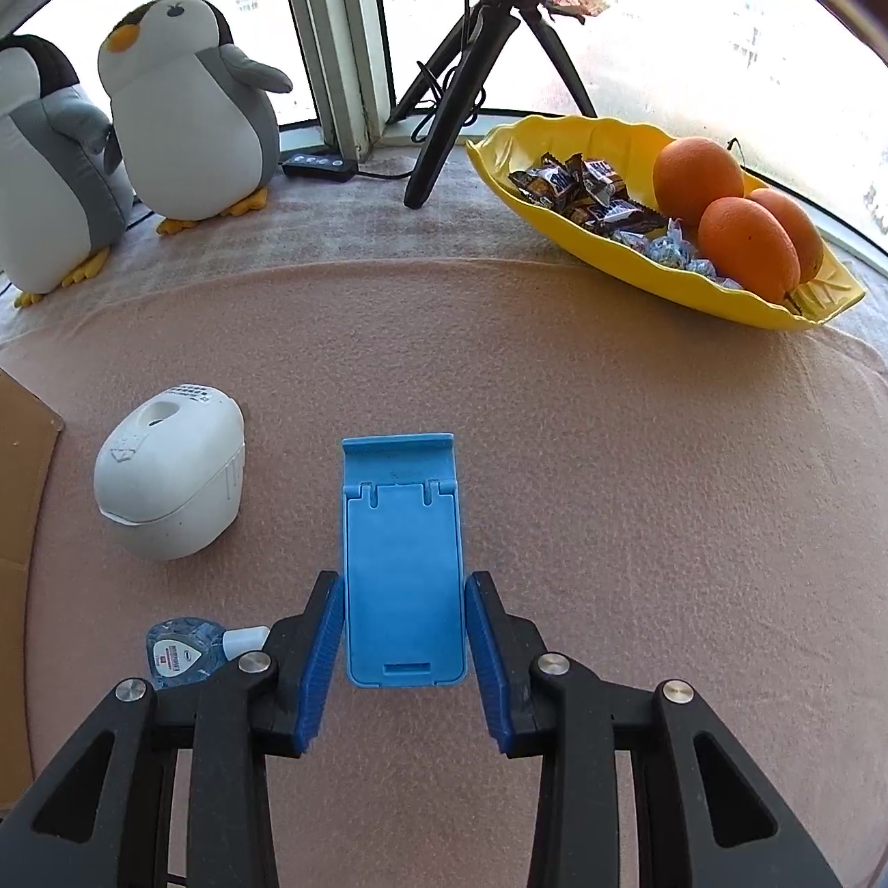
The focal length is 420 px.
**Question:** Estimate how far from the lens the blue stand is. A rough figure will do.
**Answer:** 12 cm

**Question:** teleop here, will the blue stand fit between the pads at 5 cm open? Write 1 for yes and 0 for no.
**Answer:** 1

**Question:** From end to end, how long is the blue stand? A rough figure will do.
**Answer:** 8 cm

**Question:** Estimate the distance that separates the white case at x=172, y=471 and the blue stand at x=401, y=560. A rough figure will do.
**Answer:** 8 cm

